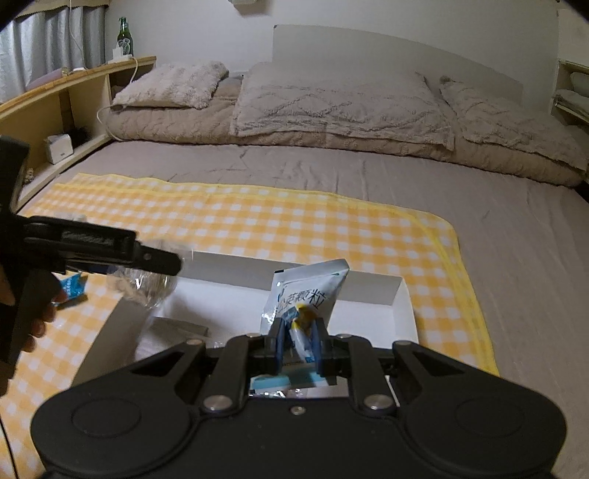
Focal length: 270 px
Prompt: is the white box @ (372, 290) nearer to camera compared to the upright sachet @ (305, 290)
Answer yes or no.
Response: no

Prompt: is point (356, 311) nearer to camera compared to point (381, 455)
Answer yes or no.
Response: no

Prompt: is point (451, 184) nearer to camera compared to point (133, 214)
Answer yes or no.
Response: no

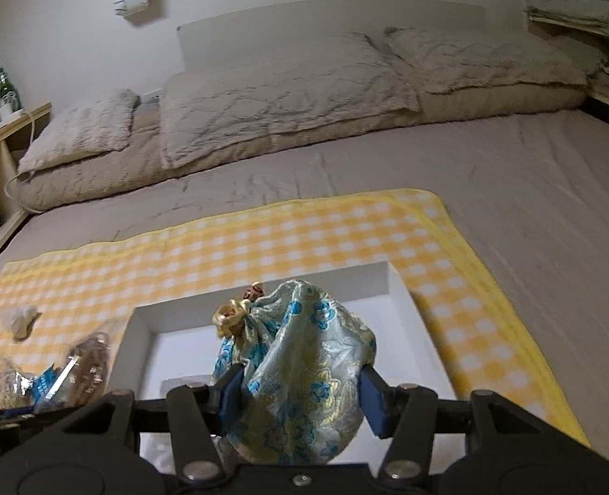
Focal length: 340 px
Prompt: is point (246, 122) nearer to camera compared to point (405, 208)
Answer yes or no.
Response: no

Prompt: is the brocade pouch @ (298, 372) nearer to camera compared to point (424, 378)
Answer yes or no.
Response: yes

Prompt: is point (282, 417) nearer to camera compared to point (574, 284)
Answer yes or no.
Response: yes

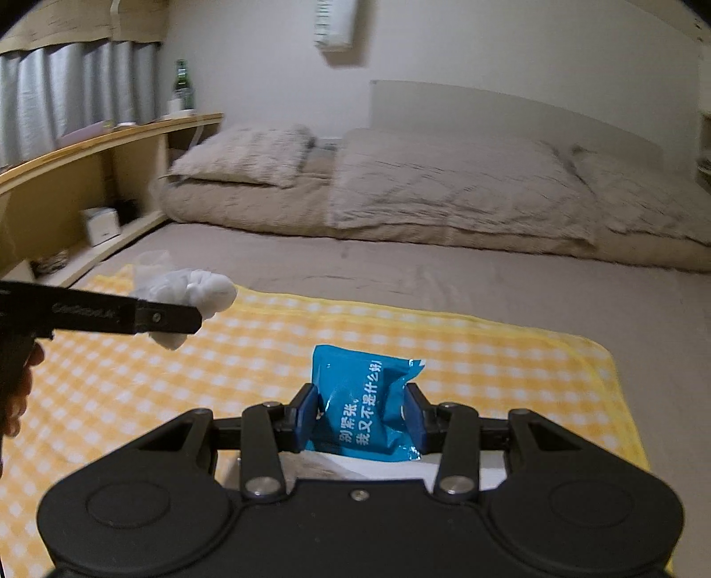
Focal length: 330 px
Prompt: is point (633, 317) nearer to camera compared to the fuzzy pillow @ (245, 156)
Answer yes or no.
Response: yes

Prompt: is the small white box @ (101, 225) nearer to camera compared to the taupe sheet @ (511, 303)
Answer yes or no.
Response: no

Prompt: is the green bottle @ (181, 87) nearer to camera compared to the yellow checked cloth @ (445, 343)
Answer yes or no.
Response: no

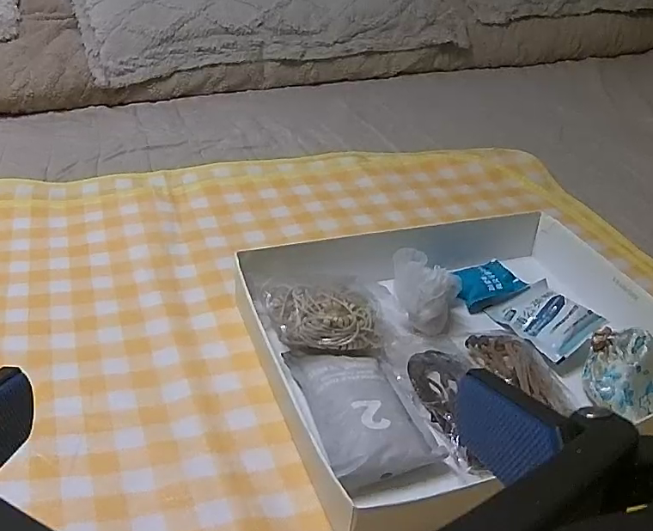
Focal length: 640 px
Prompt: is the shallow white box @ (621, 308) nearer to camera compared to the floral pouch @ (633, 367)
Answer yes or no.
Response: no

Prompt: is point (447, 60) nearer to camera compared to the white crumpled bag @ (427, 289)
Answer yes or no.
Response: no

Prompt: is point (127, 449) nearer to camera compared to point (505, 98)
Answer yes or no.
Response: yes

